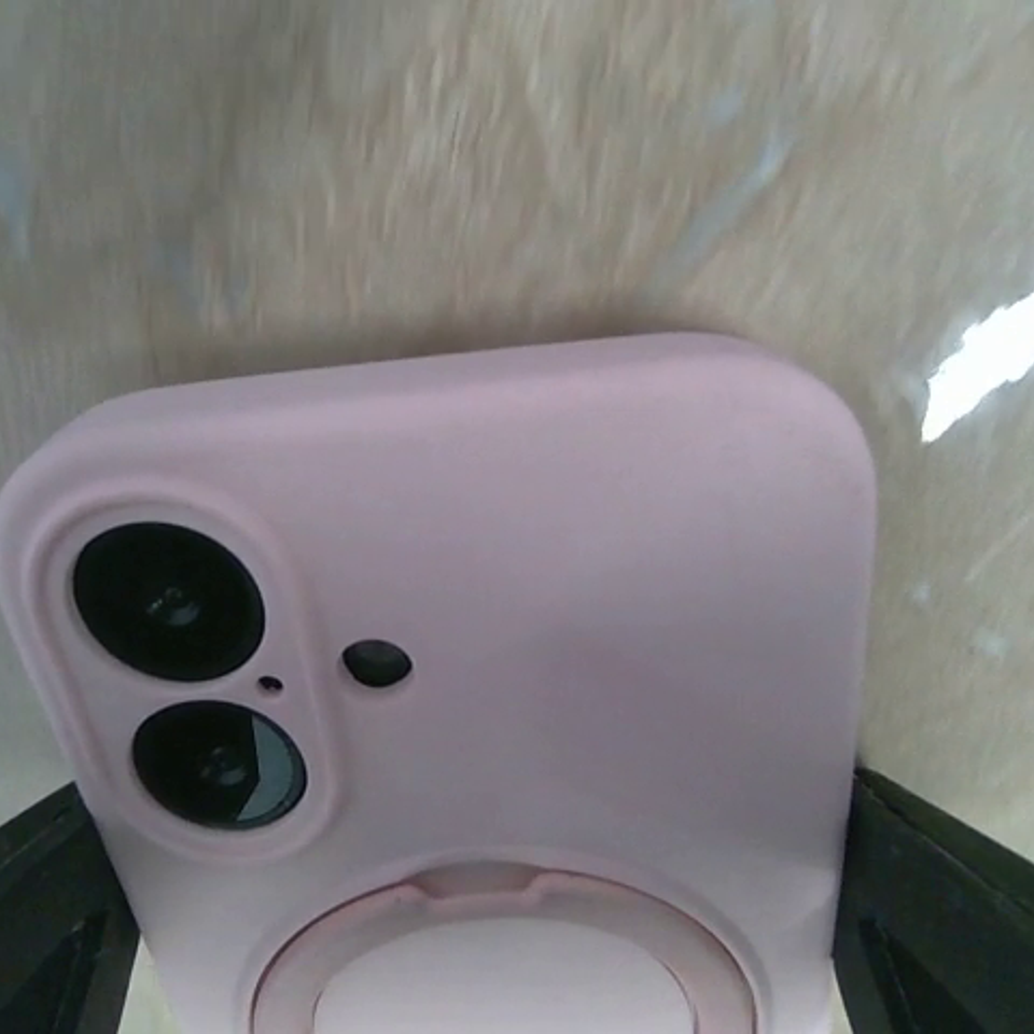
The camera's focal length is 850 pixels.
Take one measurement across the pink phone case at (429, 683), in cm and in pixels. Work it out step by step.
Physical size ≈ 7.5 cm
Opposite edges: (35, 683), (858, 683)
Size in pixels = 858 − 35 = 823 px
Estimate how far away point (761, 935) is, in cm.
8.8
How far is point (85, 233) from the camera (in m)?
0.076
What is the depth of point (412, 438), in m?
0.065
